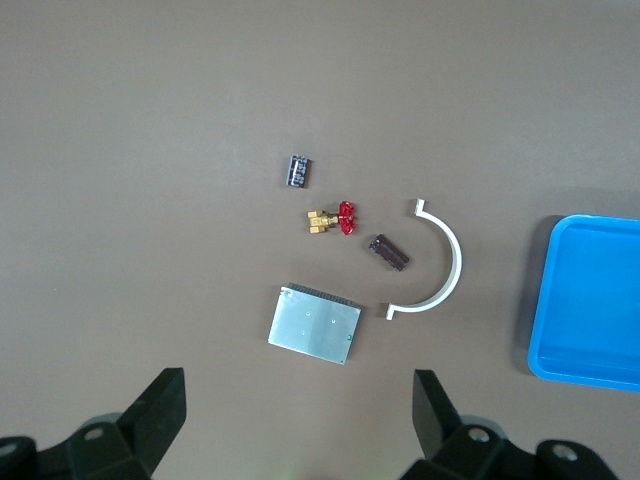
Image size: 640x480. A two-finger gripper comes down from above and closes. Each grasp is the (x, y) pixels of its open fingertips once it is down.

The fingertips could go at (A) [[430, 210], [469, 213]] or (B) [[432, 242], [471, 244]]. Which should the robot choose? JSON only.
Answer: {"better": "B", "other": "finger_hits_object"}

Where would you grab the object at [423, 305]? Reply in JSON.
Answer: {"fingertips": [[443, 269], [463, 273]]}

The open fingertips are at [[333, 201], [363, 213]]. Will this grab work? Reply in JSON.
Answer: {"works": true}

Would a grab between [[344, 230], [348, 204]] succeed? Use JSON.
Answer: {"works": false, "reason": "too_narrow"}

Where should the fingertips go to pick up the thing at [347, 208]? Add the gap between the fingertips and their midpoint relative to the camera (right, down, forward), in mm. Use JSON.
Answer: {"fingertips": [[333, 218], [359, 216]], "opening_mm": 41, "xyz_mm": [36, -42, 615]}

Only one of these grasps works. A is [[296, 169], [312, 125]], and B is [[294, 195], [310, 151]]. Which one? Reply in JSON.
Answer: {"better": "B", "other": "finger_hits_object"}

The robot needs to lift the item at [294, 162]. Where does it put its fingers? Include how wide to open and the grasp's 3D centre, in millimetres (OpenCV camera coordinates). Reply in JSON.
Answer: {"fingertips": [[284, 169], [312, 175]], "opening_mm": 47, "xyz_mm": [-39, -115, 617]}

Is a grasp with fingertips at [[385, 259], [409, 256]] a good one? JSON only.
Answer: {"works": false, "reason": "finger_hits_object"}

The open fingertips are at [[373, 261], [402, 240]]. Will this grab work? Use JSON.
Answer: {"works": true}

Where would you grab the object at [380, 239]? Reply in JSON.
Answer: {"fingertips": [[379, 262], [398, 240]]}

